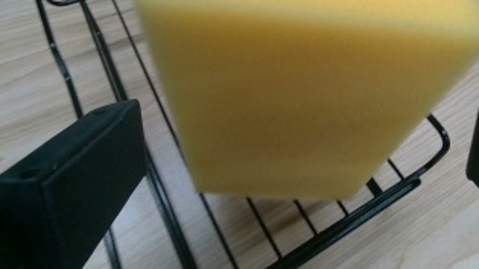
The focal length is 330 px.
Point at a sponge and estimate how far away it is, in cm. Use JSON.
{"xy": [318, 25], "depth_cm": 6.2}
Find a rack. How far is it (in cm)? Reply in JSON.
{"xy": [233, 234], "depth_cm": 17.1}
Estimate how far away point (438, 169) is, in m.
0.20
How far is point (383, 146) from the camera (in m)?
0.10
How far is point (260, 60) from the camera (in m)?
0.07
